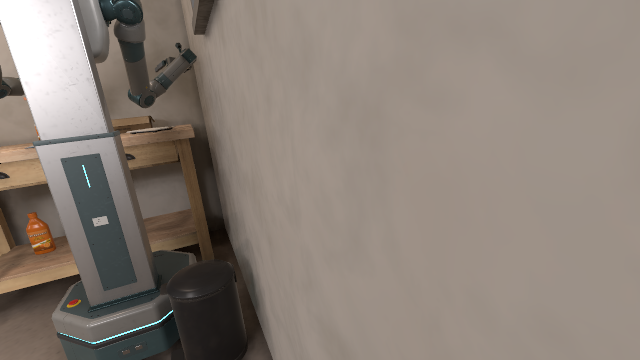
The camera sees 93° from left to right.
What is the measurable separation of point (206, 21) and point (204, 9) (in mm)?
134

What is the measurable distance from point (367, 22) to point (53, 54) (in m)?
1.26

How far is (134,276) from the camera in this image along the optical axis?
1.24 m

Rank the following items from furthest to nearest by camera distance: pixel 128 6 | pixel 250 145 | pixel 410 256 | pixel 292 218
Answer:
pixel 128 6 > pixel 250 145 > pixel 292 218 > pixel 410 256

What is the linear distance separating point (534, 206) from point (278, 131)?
0.40m

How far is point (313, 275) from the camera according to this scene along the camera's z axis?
0.47 metres

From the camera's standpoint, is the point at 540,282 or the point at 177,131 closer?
the point at 540,282

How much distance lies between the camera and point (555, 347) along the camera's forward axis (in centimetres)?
13.9

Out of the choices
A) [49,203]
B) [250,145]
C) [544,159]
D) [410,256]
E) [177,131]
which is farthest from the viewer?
[49,203]

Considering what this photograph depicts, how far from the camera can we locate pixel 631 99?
99mm

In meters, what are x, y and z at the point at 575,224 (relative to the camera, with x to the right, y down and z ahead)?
(0.102, 0.018, 0.121)

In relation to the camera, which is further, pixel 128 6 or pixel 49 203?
pixel 49 203

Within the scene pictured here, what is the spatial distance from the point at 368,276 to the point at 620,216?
21.5 centimetres

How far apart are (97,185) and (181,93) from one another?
1.28 meters

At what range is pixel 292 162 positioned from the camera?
0.45 m

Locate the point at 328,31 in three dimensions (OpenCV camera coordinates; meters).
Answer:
(0.008, -0.135, 0.275)

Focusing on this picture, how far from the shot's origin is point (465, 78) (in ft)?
0.51

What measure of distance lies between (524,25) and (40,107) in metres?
1.38

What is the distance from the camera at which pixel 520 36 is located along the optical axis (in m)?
0.13

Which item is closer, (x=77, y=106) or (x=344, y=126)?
(x=344, y=126)

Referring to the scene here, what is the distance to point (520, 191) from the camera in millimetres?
139

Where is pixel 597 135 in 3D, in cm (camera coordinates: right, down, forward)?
(10.0, -1.6, 10.9)

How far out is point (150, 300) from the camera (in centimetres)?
122.9
